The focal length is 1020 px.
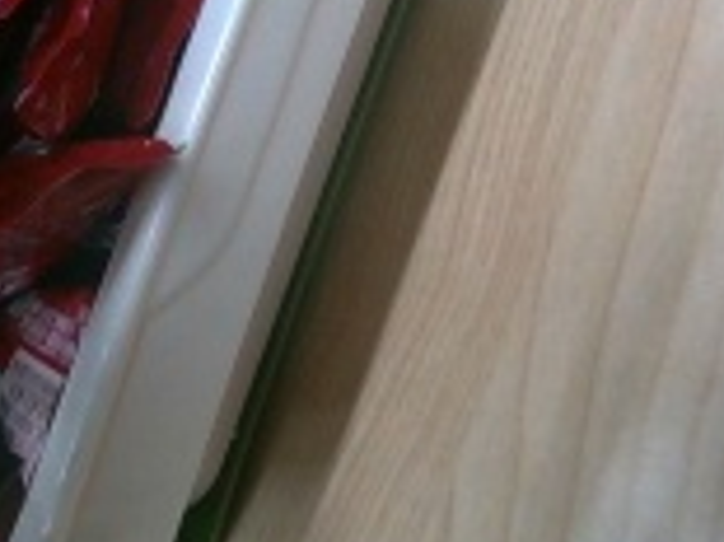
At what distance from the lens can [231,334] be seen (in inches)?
4.85

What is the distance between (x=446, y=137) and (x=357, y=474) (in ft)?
0.187

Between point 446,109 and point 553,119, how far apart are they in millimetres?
21

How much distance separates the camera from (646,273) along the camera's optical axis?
0.461 ft

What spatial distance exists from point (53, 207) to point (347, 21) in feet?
0.147

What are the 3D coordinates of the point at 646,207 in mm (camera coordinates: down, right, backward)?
(-9, 39, -143)

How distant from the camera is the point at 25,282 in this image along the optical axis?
0.361ft

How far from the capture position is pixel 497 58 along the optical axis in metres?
0.167

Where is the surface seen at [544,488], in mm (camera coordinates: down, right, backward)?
(30, 25, -142)

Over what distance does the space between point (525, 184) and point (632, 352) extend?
0.032m

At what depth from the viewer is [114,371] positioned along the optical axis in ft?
0.362

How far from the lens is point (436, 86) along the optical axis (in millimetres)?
174

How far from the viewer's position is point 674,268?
0.138 meters

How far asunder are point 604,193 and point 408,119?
0.042 m

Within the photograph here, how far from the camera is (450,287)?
16.2 centimetres

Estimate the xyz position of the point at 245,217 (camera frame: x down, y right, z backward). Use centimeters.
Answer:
(-0.6, -1.4, -11.9)

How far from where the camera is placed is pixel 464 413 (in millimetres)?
154
